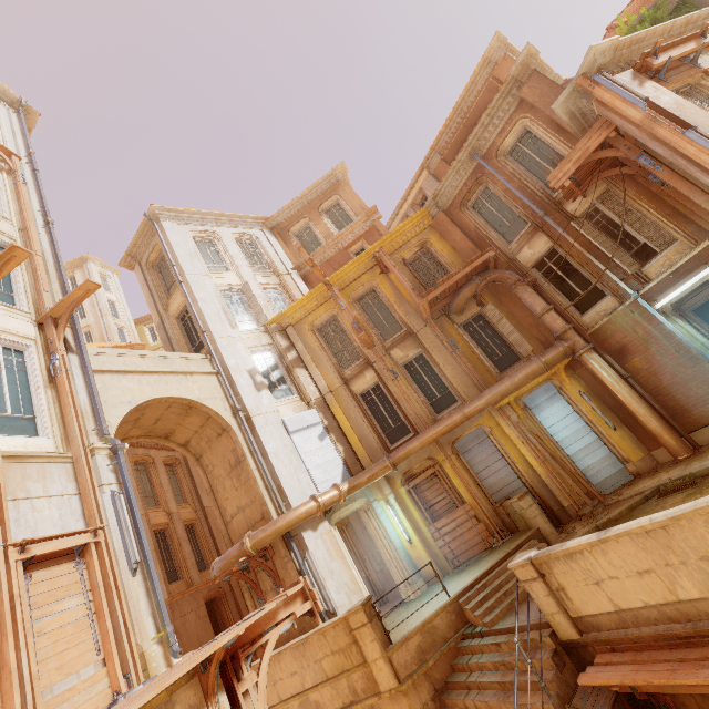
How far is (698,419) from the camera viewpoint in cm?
1047

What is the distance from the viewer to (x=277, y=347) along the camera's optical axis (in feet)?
52.9

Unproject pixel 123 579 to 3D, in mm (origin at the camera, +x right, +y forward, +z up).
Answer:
(-4416, 6777, -4310)

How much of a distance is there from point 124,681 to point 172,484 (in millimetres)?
16881

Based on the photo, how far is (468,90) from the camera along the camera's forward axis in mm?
16734

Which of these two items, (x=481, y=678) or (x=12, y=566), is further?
(x=481, y=678)

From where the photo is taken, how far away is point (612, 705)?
579 cm

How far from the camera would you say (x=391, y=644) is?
8.94 m

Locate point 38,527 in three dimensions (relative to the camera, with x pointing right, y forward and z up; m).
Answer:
(-5.65, 6.34, -3.10)

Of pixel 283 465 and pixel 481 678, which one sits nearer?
pixel 481 678

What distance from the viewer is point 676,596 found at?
554 centimetres

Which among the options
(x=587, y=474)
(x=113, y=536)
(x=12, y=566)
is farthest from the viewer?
(x=587, y=474)

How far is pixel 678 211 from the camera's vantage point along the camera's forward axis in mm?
10141

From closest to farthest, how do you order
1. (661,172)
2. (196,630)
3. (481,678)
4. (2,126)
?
(481,678) < (661,172) < (2,126) < (196,630)

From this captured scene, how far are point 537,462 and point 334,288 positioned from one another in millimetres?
10579

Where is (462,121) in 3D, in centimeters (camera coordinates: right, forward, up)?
(534, 1752, 1152)

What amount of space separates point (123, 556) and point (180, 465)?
54.8ft

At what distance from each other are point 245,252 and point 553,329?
1550cm

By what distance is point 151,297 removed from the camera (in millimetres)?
17703

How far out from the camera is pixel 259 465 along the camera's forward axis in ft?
41.1

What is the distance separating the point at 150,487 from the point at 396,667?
1622cm

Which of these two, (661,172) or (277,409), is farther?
(277,409)

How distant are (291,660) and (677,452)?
1269cm
